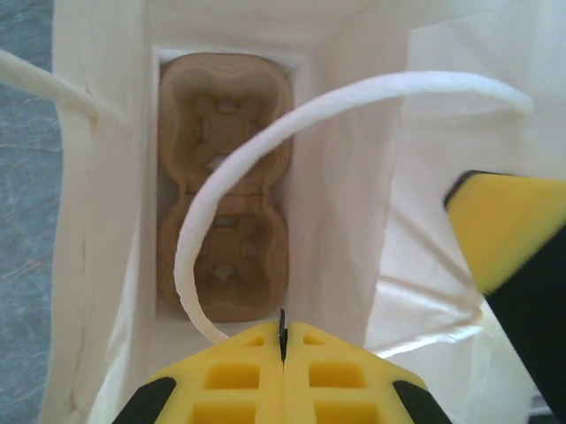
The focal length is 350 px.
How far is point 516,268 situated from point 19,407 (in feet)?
1.30

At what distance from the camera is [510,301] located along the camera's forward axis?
87 millimetres

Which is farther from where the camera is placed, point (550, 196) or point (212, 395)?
point (550, 196)

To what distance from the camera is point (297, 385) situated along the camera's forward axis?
0.204ft

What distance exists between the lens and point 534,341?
82 millimetres

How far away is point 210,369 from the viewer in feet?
0.23

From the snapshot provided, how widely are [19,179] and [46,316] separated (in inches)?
4.77

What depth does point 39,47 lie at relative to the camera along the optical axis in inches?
11.04

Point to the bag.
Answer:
(354,212)

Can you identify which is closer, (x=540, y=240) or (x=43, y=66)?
(x=540, y=240)

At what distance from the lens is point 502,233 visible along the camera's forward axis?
9.1 cm

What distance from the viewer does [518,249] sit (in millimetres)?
87

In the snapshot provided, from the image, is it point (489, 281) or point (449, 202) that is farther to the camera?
point (449, 202)

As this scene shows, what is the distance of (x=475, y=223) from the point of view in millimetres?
103

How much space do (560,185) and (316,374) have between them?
2.87 inches

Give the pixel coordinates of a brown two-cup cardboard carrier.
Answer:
[243,205]

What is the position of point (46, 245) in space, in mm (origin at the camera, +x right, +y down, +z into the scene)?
(-201, 28, 298)

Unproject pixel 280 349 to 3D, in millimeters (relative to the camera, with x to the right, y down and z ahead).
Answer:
(0, 30, 75)

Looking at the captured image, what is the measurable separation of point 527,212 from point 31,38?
35.4cm
